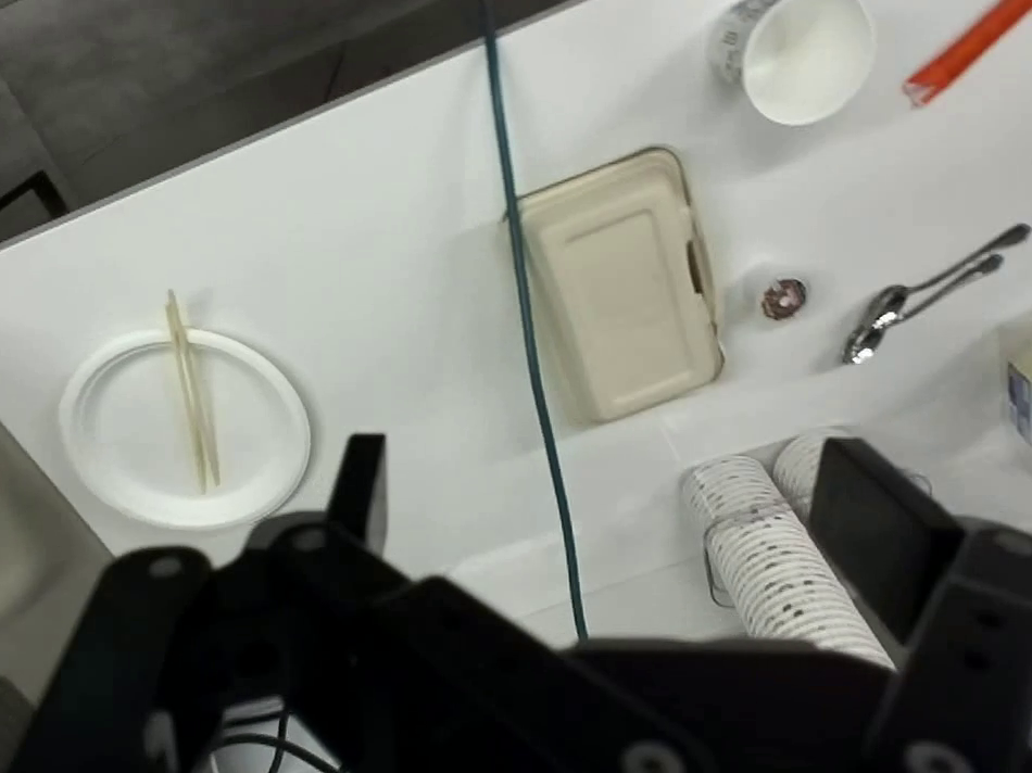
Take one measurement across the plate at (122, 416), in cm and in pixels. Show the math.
Real size: about 22.5 cm
Opposite edges: (61, 429), (310, 429)
Apparent size = 310 - 61 = 249 px
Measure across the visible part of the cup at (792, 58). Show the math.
Real size: about 12.0 cm
Opposite edges: (709, 58), (872, 58)
Apparent size = 872 - 709 = 163 px
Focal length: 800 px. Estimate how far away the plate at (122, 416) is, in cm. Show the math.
Distance = focal length * real size / apparent size = 800 * 22.5 / 249 = 72.3 cm
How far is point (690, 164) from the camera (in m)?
0.675
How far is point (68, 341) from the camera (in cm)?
71.1
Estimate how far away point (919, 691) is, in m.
0.078
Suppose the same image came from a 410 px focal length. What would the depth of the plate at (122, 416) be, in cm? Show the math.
Distance = focal length * real size / apparent size = 410 * 22.5 / 249 = 37.0 cm
